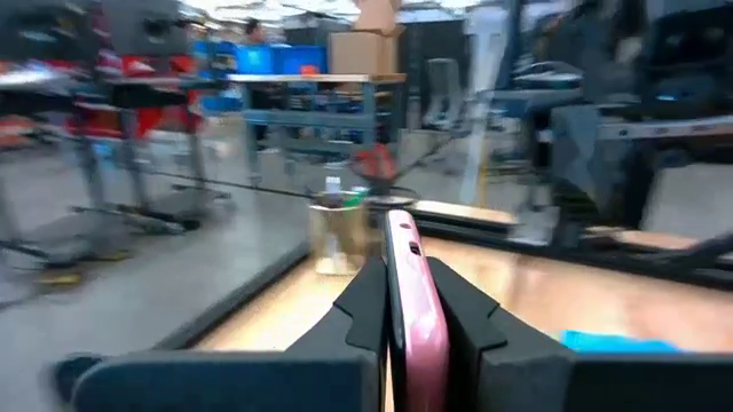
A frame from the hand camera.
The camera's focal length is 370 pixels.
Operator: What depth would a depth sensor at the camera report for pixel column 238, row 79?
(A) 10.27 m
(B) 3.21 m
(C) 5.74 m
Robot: (B)
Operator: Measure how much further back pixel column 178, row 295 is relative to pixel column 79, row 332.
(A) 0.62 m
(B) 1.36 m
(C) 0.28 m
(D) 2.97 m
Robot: (C)
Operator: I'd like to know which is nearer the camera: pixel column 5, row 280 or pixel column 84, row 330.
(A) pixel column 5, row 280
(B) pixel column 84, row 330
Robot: (B)
